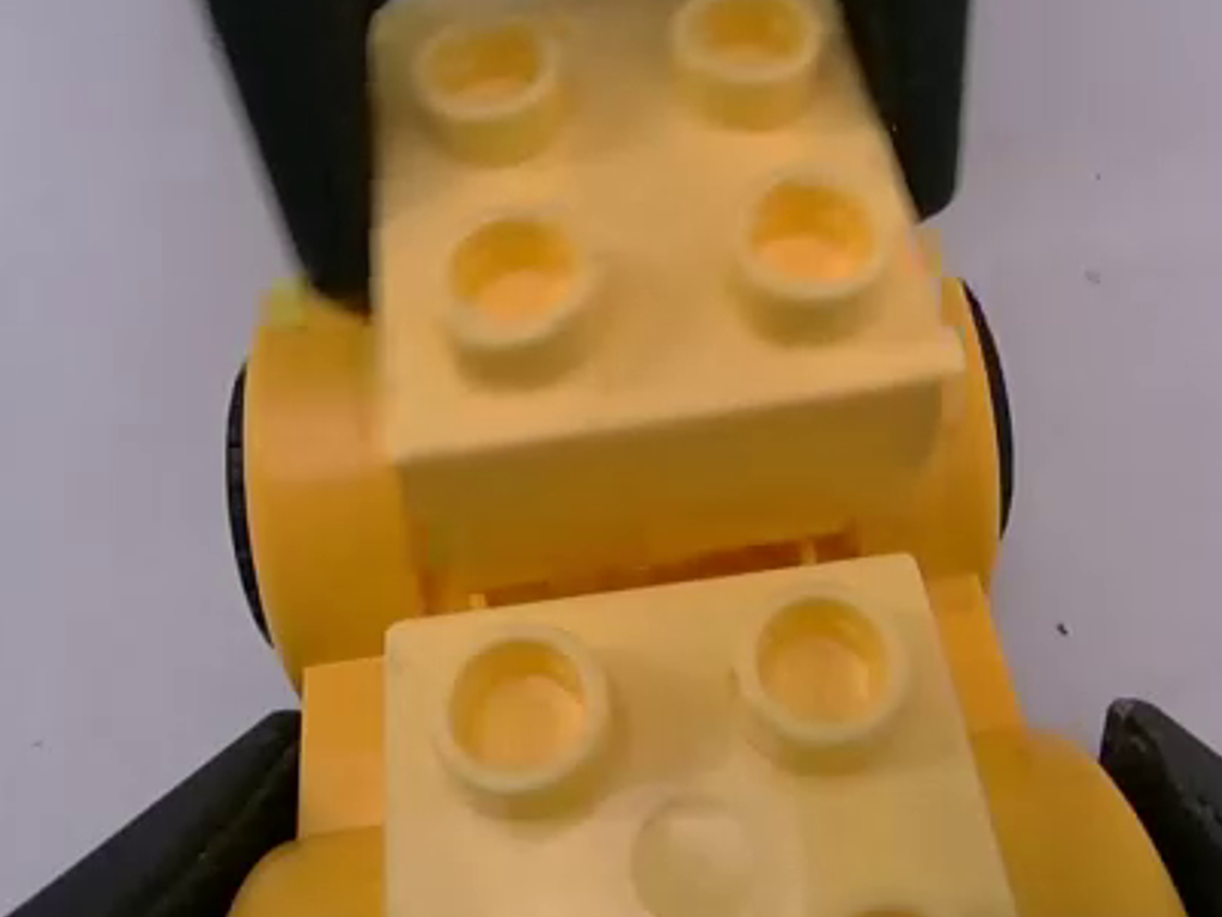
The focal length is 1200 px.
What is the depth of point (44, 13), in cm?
16.6
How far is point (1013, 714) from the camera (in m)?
0.080
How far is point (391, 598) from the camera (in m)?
0.088
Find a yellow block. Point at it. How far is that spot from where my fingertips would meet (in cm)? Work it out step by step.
Where the fingertips would meet: pixel (710, 778), depth ≈ 9.5 cm
Yellow block: pixel (687, 814), depth ≈ 6.4 cm
Forward = object depth − fingertip depth = 6.4 − 9.5 = -3.1 cm
Right of the fingertips ≈ -0.1 cm
Down from the fingertips ≈ -0.9 cm
Total distance = √(forward² + right² + down²) = √((-3.1)² + (-0.1)² + (-0.9)²) = 3.2 cm
